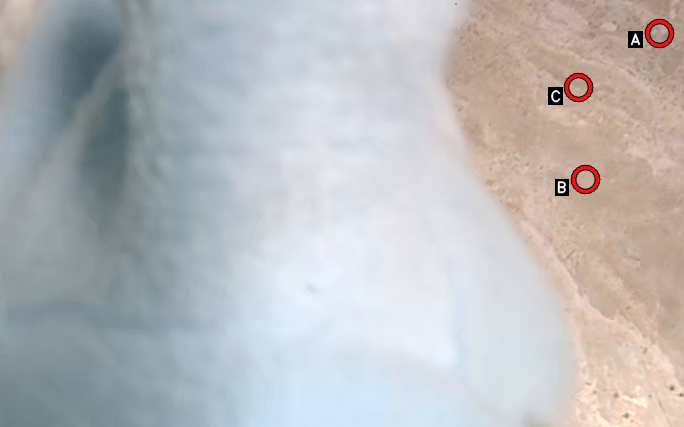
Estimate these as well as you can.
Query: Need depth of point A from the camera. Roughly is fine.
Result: 302 millimeters.
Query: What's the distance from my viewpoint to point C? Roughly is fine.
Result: 287 millimeters.
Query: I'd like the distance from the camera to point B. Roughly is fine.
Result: 262 millimeters.
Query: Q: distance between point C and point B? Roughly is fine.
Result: 47 millimeters.
